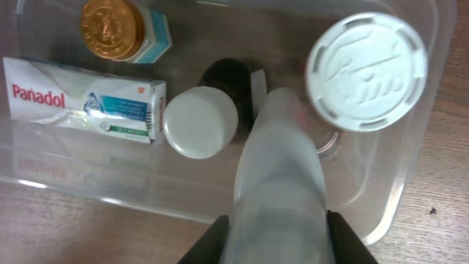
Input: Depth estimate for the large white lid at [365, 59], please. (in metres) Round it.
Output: 0.08 metres
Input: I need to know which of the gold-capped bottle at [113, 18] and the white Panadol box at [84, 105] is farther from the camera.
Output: the white Panadol box
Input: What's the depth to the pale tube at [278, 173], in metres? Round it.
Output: 0.09 metres
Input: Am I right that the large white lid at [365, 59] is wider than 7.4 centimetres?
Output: no
